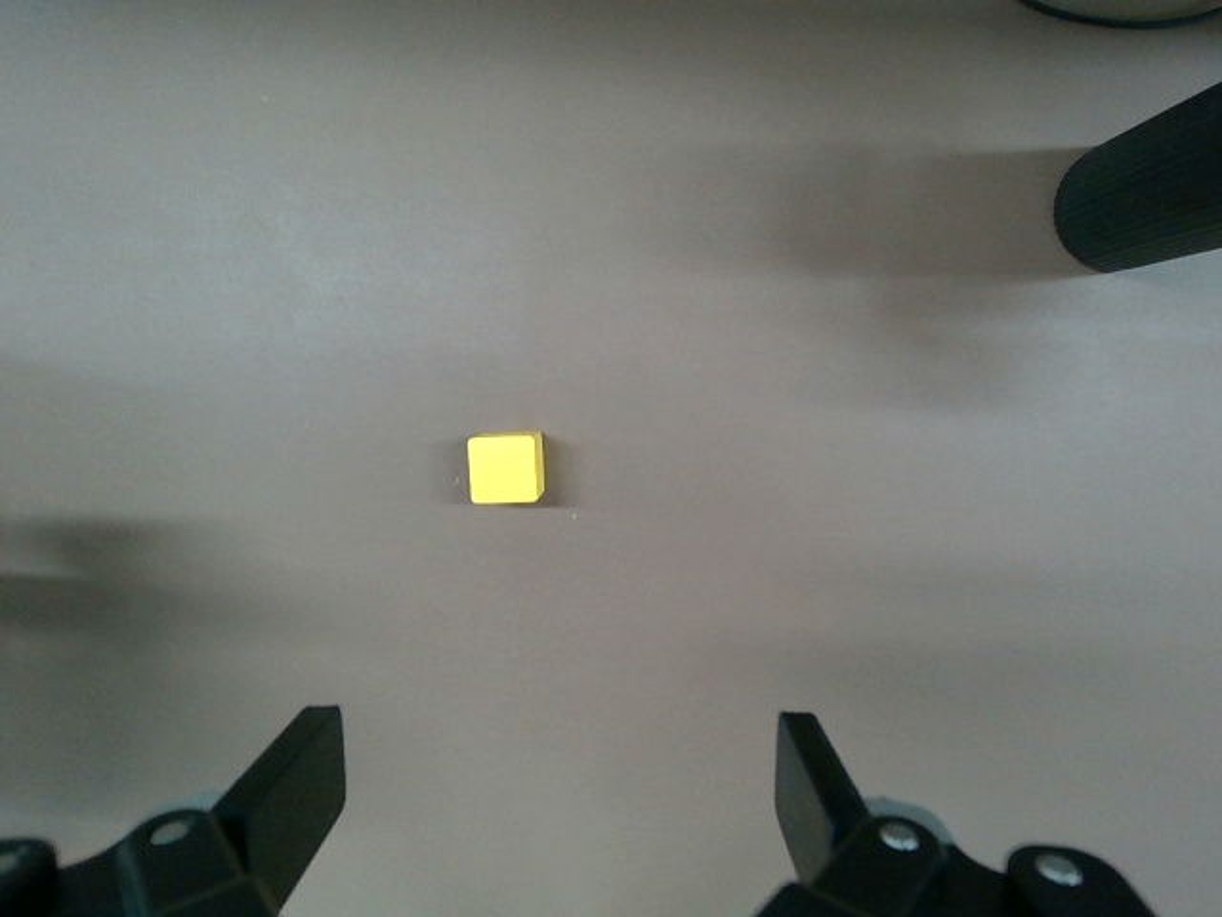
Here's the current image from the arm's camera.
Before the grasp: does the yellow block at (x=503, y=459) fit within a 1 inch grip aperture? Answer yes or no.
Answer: no
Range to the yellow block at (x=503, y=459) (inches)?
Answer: 21.4
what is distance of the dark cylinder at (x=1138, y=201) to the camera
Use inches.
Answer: 17.6
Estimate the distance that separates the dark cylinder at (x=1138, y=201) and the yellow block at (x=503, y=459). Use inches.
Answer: 17.4
